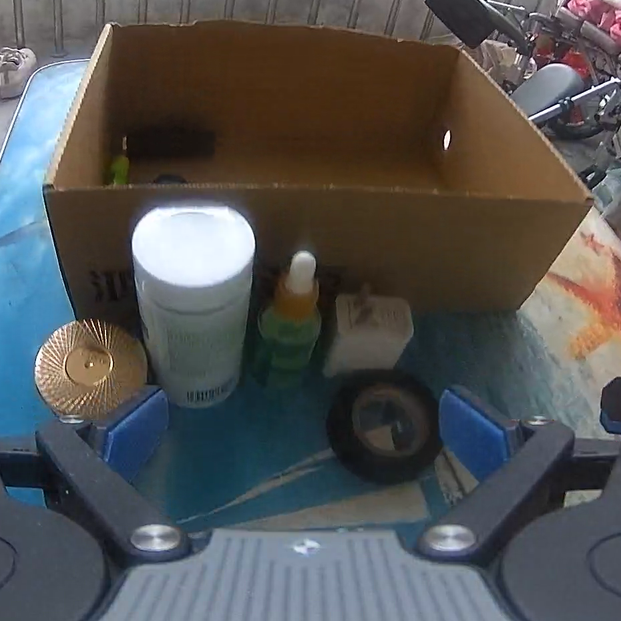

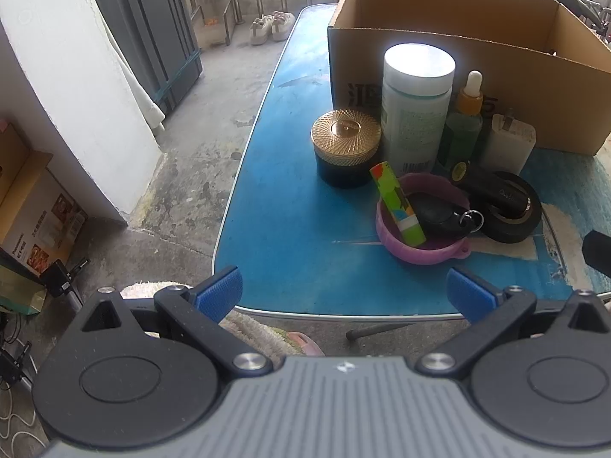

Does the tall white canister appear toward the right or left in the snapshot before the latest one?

left

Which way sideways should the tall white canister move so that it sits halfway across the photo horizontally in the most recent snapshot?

left

